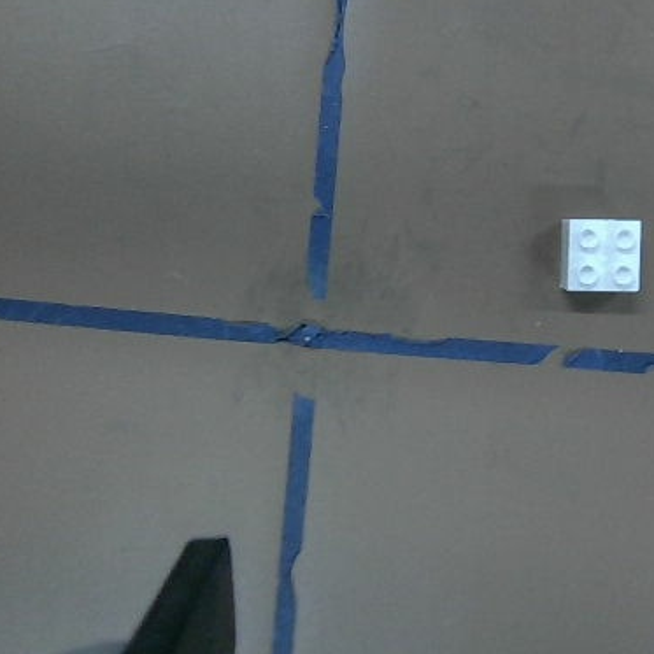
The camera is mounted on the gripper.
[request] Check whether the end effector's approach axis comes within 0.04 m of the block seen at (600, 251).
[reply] No.
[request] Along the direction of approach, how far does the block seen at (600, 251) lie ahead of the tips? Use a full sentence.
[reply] The forward distance from the fingertips along the gripper's pointing direction to the block seen at (600, 251) is 0.202 m.
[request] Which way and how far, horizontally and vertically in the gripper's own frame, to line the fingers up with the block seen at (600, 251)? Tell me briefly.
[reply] Move the gripper 0.069 m right and 0.044 m up.
